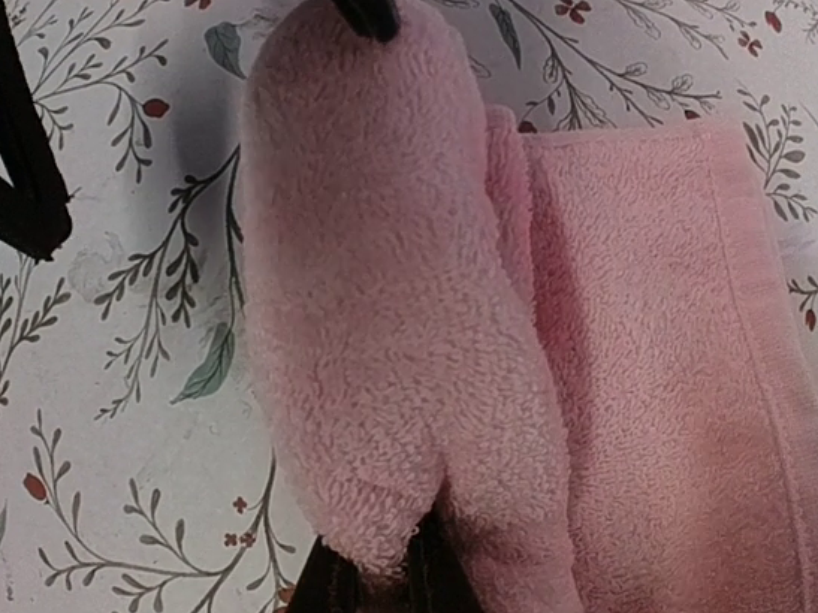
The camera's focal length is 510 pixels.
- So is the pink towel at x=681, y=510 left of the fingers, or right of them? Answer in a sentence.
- The pink towel at x=681, y=510 is positioned to the gripper's right.
